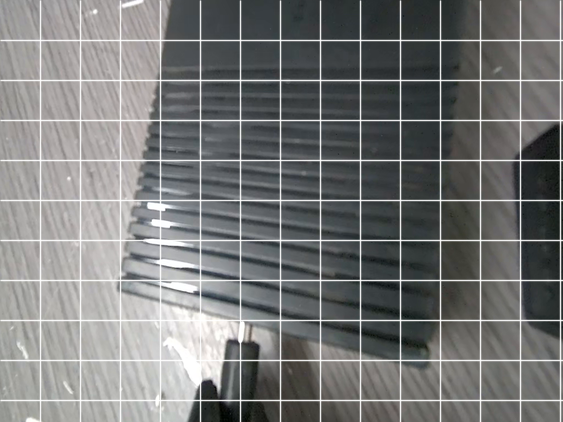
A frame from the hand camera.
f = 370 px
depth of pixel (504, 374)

Approx. 3.4 inches

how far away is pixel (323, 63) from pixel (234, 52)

Approx. 1.0 inches

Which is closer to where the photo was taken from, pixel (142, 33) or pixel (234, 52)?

Pixel (234, 52)

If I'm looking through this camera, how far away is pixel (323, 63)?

Approx. 3.5 inches

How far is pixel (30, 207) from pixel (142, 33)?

Approx. 2.8 inches

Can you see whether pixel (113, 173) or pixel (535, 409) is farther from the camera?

Pixel (113, 173)

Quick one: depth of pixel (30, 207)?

Approx. 5.1 inches

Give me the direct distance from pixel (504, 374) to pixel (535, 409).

Approx. 0.3 inches

